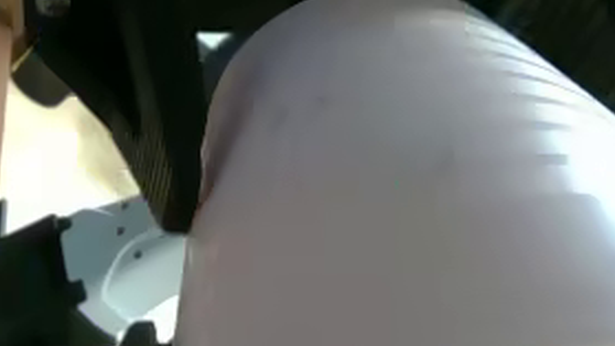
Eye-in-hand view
Looking at pixel 14,18 and pixel 173,56, the one further back is pixel 14,18.
The distance between the lens and pixel 525,159 is 7.6 centimetres.
The depth of pixel 135,146 is 11.7 centimetres.
